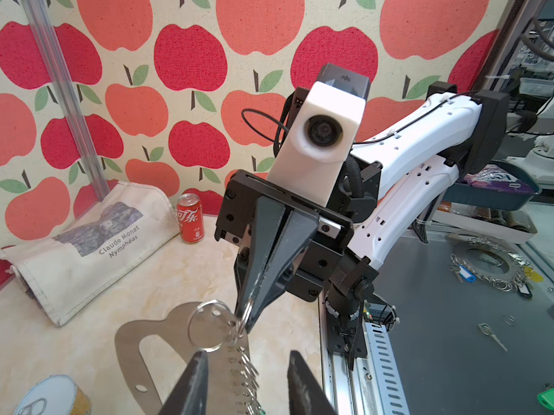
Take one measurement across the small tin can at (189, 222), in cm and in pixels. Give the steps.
Actual span ≈ 12.2 cm
Edge pixels: (187, 193), (192, 242)
Span in pixels = sqrt((192 - 187)^2 + (242 - 193)^2) = 49 px
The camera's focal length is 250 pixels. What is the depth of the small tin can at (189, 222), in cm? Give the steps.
Distance from the camera = focal length * actual span / span in pixels = 250 * 12.2 / 49 = 62.2 cm
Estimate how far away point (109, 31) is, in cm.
61.5
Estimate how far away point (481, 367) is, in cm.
44.4
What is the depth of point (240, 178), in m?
0.187
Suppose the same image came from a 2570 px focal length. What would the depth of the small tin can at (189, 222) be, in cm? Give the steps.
Distance from the camera = focal length * actual span / span in pixels = 2570 * 12.2 / 49 = 639.9 cm
